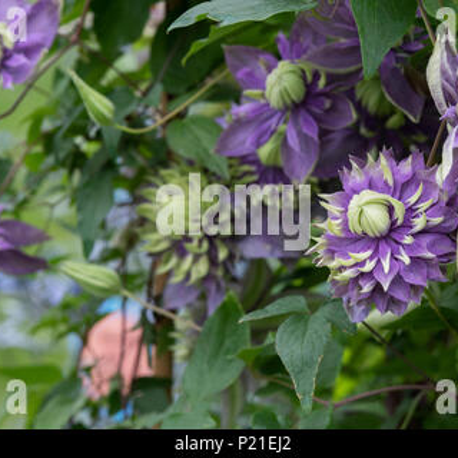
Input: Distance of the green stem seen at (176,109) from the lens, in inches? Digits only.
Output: 29.8
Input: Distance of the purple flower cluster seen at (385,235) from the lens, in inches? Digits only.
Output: 23.0
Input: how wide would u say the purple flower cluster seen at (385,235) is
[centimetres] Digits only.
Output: 8.5
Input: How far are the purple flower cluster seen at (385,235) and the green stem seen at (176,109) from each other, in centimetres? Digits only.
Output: 21.8
